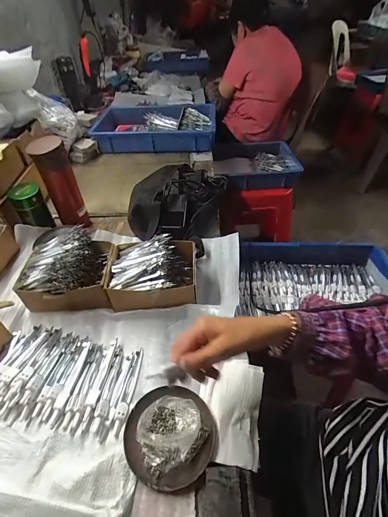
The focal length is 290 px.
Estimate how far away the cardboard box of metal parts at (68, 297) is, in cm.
55.2
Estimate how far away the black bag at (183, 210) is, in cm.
72.2
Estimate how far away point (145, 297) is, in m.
0.509
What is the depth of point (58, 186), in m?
0.634
